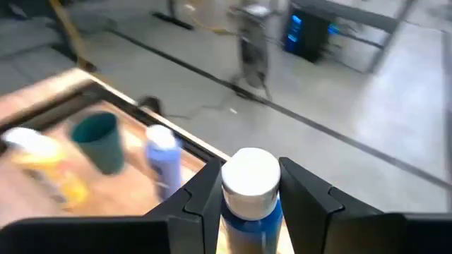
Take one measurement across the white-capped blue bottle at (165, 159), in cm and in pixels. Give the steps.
Actual size ≈ 4.3 cm
Opposite edges: (150, 165), (180, 155)
Size in the image = √((180 − 150)² + (165 − 155)²) = 32 px
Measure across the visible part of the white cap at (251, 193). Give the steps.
Actual size ≈ 3.2 cm
Opposite edges: (251, 147), (251, 219)
Size in the image = 219 − 147 = 72 px
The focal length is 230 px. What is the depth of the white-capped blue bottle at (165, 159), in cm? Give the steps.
Distance from the camera = focal length × actual size / size in the image = 230 × 4.3 / 32 = 30.9 cm
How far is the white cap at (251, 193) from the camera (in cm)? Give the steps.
Distance from the camera = focal length × actual size / size in the image = 230 × 3.2 / 72 = 10.2 cm
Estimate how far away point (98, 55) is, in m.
2.36
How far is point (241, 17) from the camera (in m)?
3.32
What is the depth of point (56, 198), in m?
0.36
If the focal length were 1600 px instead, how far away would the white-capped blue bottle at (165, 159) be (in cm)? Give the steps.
Distance from the camera = focal length × actual size / size in the image = 1600 × 4.3 / 32 = 215.0 cm
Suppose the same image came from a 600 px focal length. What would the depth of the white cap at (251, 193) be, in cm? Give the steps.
Distance from the camera = focal length × actual size / size in the image = 600 × 3.2 / 72 = 26.7 cm
